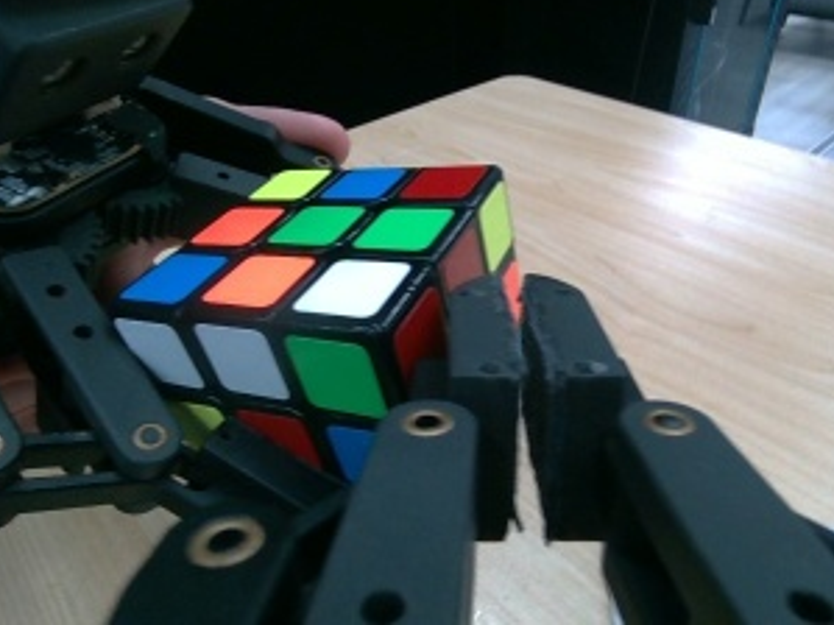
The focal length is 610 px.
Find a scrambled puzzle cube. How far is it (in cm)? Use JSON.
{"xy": [280, 325], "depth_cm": 9.7}
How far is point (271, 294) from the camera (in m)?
0.104
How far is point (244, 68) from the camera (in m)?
0.966
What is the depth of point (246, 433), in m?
0.109
